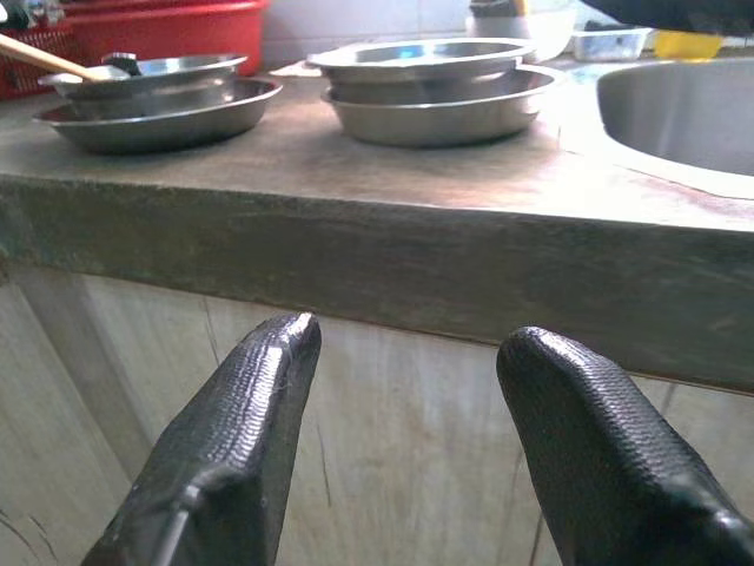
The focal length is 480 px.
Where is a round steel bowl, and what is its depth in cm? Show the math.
Location: (171, 85)
Endpoints: (66, 98), (234, 77)
Apparent span = √((234 − 66)² + (98 − 77)²) = 169 px
Physical span ≈ 12.2 cm
Depth = focal length × physical span / apparent span = 480 × 12.2 / 169 = 34.7 cm
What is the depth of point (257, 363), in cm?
7.4
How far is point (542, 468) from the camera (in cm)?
8.3
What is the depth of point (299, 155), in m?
0.315
